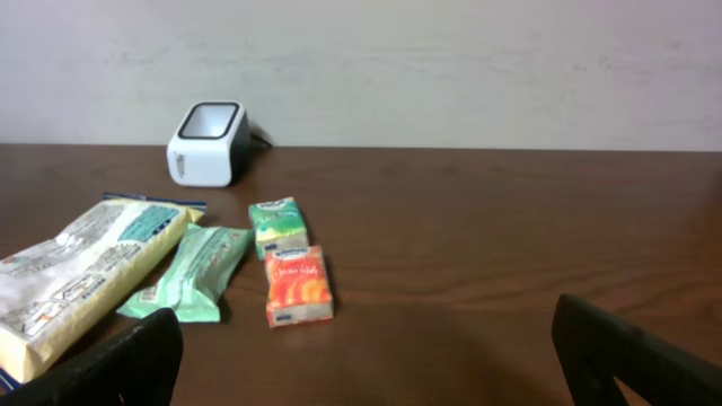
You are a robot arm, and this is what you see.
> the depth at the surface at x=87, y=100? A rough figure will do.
About 61 centimeters
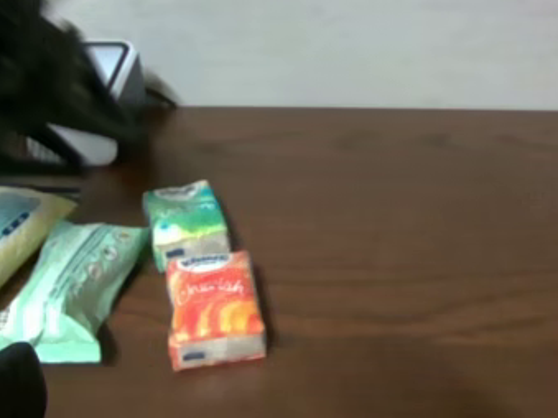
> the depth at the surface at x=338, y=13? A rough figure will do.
About 55 centimeters
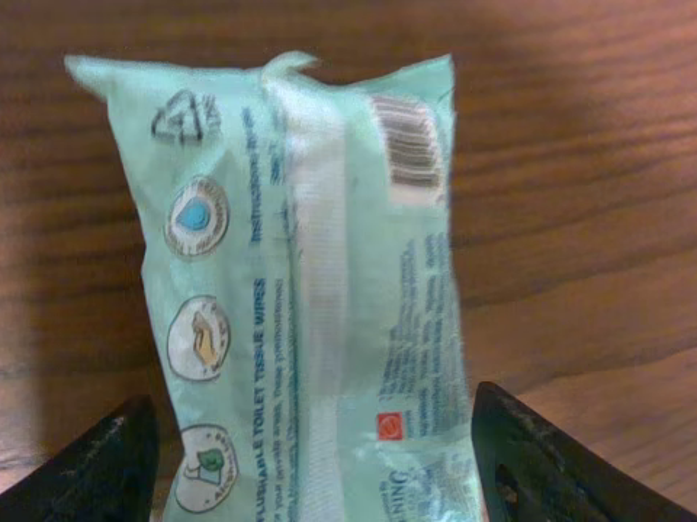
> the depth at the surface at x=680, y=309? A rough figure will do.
About 16 centimeters
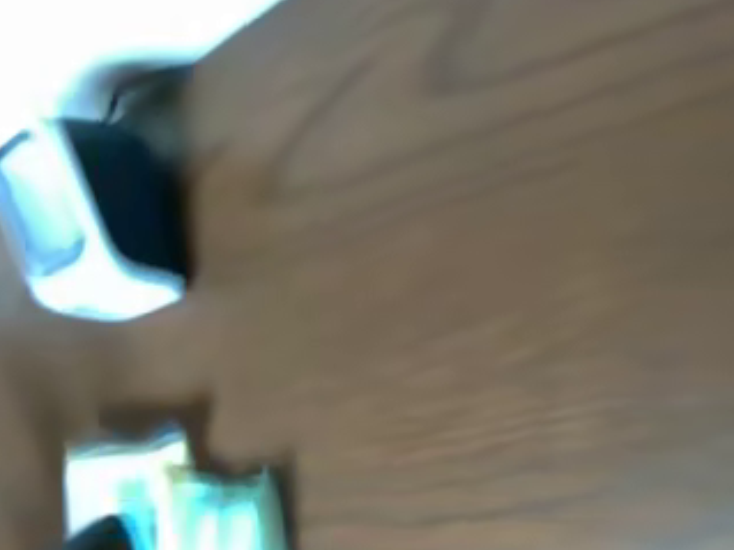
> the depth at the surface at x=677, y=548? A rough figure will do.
About 27 centimeters
